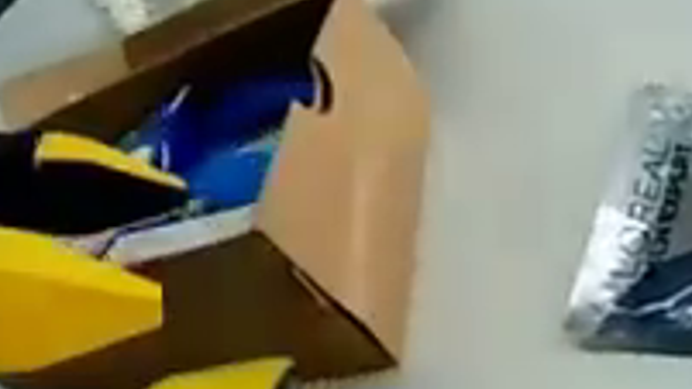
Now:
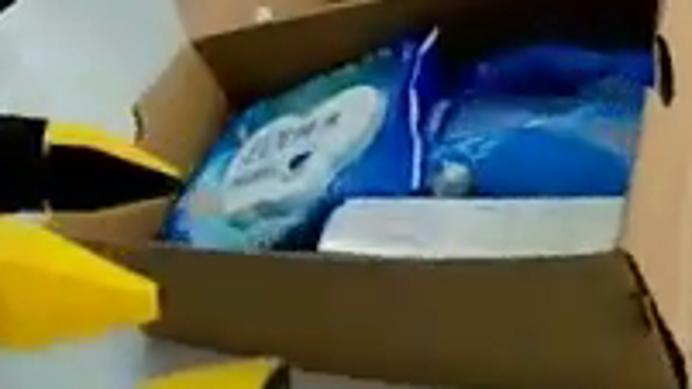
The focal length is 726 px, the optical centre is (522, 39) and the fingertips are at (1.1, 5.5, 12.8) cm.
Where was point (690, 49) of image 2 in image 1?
[357, 64]
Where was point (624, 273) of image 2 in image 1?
[266, 249]
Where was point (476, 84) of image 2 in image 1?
[219, 127]
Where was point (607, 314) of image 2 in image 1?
[266, 288]
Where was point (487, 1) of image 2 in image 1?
[221, 56]
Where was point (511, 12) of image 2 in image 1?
[243, 61]
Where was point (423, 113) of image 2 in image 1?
[174, 158]
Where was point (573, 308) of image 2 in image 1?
[239, 286]
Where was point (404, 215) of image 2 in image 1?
[150, 239]
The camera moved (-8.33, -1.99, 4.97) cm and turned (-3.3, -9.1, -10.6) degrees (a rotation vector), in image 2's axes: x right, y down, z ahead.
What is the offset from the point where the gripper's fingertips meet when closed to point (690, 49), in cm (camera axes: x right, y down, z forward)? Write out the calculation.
In image 1: (357, 64)
Lens distortion: small
Corrected for the turn = (357, 64) rotated by (3.3, 9.1, 10.6) degrees = (476, 3)
Shift in x = 476 - 690 = -214 px
Pixels from centre = 476 - 522 = -46 px
Depth = (focal length × move right - pixels from centre × move ahead) / shift = (726 × (-8.33) - (-46) × 4.97) / (-214) = (-6047.58 - (-228.62)) / (-214) = -5818.96 / (-214) = 27.2 cm
Right of the camera = (x - centre x) × depth / focal length = (690 - 522) × 27.2 / 726 = 6.3 cm
Down from the camera = (y - centre y) × depth / focal length = (49 - 39) × 27.2 / 726 = 0.4 cm
Offset = (right, down, depth) - fingertips = (6.3, 0.4, 27.2) - (1.1, 5.5, 12.8) = (5.2, -5.1, 14.4) cm
Between the fingers? no
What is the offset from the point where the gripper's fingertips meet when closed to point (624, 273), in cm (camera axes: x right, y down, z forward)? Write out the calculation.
In image 1: (266, 249)
Lens distortion: too large to triangulate
Depth by eye ≈ 18.2 cm
Right of the camera ≈ 2.7 cm
Down from the camera ≈ 6.1 cm
Offset = (right, down, depth) - fingertips = (2.7, 6.1, 18.2) - (1.1, 5.5, 12.8) = (1.6, 0.6, 5.4) cm
Between the fingers? no
